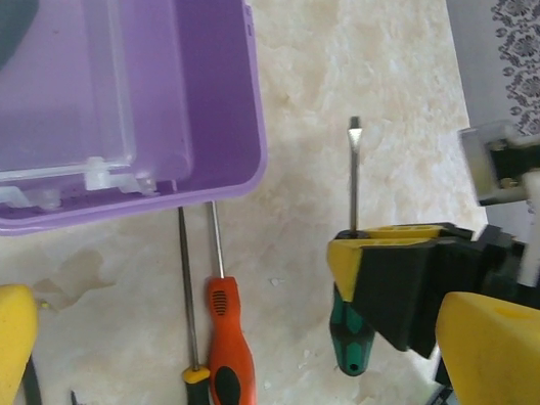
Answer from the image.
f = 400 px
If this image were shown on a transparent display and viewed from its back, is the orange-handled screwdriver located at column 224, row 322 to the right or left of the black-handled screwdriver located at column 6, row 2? Left
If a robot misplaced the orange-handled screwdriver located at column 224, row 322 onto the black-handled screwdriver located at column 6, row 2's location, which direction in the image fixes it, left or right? Right
